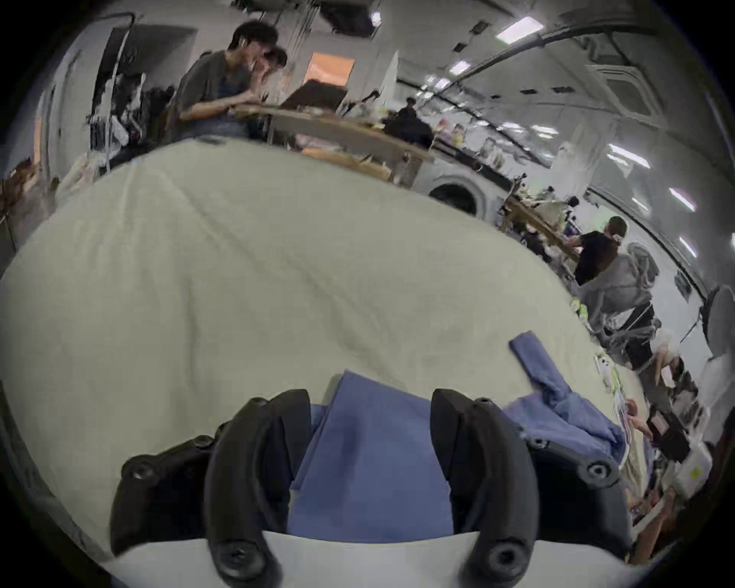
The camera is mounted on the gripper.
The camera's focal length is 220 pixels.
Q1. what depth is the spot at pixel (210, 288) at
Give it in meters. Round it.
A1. Approx. 0.19 m

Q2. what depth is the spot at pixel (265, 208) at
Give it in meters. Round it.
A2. Approx. 0.34 m

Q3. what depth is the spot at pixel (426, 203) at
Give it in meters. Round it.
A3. Approx. 0.78 m

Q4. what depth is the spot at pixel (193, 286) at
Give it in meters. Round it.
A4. Approx. 0.19 m

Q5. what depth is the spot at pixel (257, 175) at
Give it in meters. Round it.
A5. Approx. 0.44 m

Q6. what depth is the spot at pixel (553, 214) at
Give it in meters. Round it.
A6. Approx. 1.11 m

